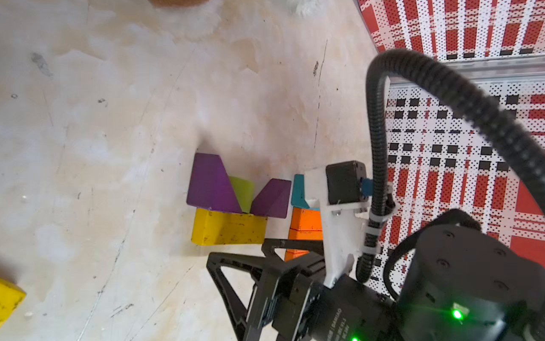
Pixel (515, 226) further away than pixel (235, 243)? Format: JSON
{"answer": true}

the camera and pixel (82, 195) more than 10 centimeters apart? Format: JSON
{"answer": true}

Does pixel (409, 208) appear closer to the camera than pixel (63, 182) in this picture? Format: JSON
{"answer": false}

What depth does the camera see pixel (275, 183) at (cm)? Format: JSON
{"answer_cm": 33.2}

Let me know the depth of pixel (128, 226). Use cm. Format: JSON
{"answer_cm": 20.5}

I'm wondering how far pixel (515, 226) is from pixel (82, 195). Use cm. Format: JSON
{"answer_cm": 74.6}

